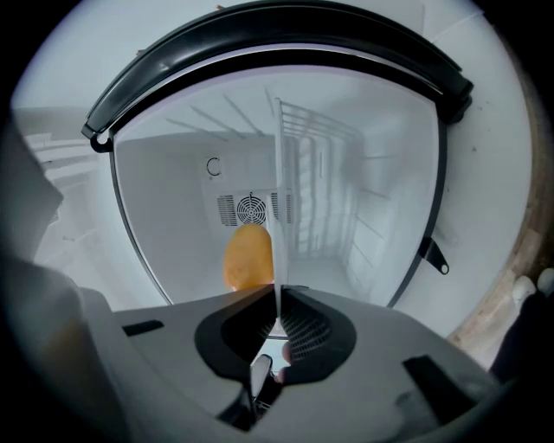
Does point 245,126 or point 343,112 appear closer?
point 343,112

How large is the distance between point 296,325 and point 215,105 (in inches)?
8.69

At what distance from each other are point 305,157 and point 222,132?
182 mm

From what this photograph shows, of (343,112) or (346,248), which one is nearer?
(343,112)

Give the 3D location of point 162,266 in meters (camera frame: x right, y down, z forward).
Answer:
(-0.219, 0.090, 0.193)

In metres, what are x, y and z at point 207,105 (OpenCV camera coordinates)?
(-0.075, -0.122, 0.103)

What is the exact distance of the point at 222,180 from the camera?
0.31 m

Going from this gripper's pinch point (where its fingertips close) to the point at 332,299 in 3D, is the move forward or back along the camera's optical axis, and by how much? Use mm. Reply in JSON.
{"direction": "back", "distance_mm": 34}

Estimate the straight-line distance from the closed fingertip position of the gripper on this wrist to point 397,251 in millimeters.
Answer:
190

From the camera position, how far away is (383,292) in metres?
0.17

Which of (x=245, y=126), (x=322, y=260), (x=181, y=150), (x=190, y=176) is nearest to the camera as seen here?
(x=245, y=126)

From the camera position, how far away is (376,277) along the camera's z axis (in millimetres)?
191

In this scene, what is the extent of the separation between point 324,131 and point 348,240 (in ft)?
0.85

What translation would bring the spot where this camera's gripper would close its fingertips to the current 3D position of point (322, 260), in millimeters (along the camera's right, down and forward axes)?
(142, 71, 263)

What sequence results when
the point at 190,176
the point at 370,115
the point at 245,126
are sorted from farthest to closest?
the point at 190,176 > the point at 245,126 > the point at 370,115

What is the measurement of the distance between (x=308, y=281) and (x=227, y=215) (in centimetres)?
28.0

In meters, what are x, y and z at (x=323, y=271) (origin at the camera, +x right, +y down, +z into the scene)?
(0.126, 0.145, 0.334)

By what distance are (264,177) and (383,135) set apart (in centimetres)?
25.2

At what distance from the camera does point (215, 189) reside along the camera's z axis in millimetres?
324

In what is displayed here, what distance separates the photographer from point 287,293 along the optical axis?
0.298 feet

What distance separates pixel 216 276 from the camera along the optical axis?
1.068ft

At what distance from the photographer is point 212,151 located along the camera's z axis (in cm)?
28.4

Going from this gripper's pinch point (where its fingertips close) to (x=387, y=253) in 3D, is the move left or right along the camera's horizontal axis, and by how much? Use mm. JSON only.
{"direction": "right", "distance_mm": 185}

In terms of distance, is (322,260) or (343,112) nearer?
(343,112)

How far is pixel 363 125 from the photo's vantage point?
16.2 centimetres

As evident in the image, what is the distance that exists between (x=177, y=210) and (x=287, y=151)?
10.79 inches

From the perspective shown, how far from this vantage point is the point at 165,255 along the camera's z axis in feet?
0.67
